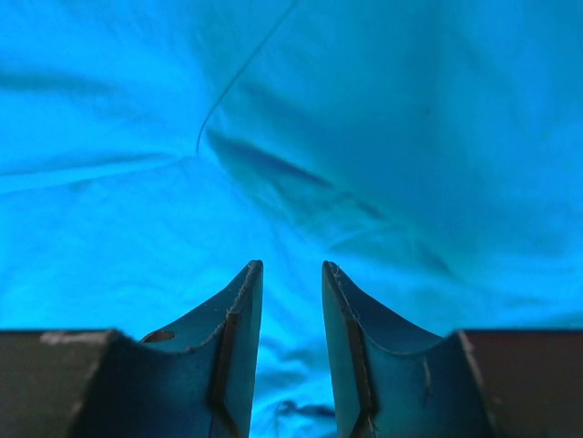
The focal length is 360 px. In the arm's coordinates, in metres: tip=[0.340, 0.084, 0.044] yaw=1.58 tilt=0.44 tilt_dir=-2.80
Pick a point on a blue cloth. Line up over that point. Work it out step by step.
Blue cloth: pixel (187, 139)
Where the gripper would land: (300, 237)
Error right in the image ≈ -0.052 m
Error up in the image ≈ 0.046 m
Image right, in the arm's axes = (cos(yaw), sin(yaw)) = (cos(1.58), sin(1.58)) = (-0.009, 1.000)
Image up, in the arm's axes = (-sin(yaw), cos(yaw)) = (-1.000, -0.009)
Move = error right * image right + error up * image up = -0.052 * (-0.009, 1.000) + 0.046 * (-1.000, -0.009) = (-0.046, -0.052) m
Goal = tip + move = (0.340, 0.084) + (-0.046, -0.052) = (0.294, 0.032) m
Distance to move = sqrt((-0.046)^2 + (-0.052)^2) = 0.069 m
Lined up already (within 0.02 m)? 0.069 >= 0.02, so no
